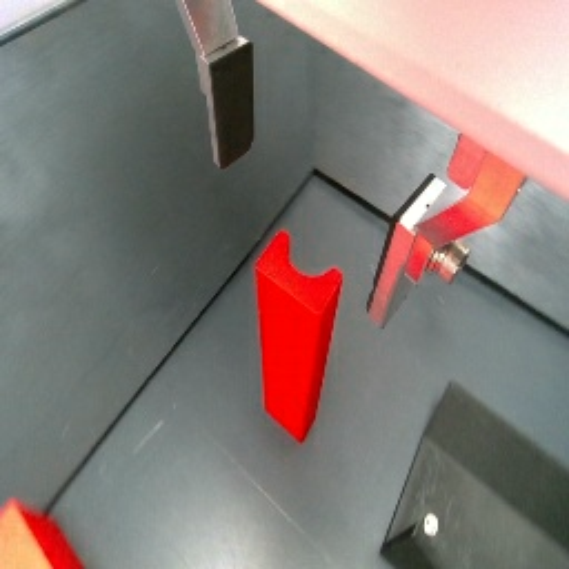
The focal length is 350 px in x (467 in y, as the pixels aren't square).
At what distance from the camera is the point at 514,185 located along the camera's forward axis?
8.4cm

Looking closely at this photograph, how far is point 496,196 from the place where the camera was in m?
0.09

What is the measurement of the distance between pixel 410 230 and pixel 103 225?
251 mm

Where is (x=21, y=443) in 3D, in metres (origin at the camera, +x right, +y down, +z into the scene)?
(-0.183, 0.084, 0.246)

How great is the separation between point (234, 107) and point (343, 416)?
0.717 ft

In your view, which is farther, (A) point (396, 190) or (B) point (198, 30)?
(A) point (396, 190)

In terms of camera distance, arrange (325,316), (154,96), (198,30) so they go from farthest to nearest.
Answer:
1. (154,96)
2. (325,316)
3. (198,30)

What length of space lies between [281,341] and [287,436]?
0.363 feet

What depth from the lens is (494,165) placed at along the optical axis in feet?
0.28

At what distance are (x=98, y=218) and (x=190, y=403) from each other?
13.6 centimetres

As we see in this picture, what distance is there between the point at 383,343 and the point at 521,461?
0.12 meters

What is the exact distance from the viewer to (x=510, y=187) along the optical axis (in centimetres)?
8.5

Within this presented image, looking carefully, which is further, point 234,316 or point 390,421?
point 234,316

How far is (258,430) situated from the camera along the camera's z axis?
289 millimetres

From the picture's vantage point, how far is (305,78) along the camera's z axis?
0.41 m

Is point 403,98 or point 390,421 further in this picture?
point 403,98

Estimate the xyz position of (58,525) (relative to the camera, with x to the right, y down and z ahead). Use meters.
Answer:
(-0.162, 0.133, 0.256)

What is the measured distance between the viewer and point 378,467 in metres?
0.28

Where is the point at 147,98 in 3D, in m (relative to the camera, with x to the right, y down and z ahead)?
(-0.113, -0.122, 0.300)

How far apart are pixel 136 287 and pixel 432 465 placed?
26.3cm

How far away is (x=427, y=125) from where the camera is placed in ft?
1.19

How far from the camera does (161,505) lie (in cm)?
26.3

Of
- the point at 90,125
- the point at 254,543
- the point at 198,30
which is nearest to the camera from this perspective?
the point at 198,30
